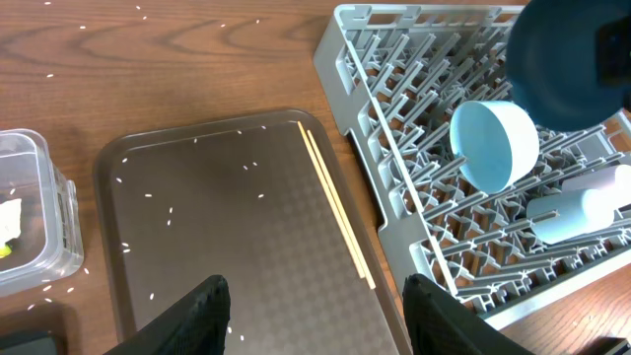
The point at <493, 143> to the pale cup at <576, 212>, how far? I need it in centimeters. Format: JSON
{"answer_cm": 20.0}
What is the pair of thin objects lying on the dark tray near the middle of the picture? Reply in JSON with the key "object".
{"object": "chopsticks"}
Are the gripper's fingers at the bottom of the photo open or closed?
Open, with a wide gap
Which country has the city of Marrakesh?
Morocco
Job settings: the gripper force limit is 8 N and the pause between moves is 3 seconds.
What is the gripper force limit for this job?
The gripper force limit is 8 N.
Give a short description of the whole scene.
A wooden table holds a dark tray with two thin wooden sticks on it, next to a grey dish rack containing pale cup-like items. A dark blue round object is at the upper right, and a clear plastic container sits at the left edge. Two black gripper fingers reach in from the bottom.
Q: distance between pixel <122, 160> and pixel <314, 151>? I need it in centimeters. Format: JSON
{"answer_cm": 24.8}
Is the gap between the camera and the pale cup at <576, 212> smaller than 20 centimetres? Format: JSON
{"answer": false}
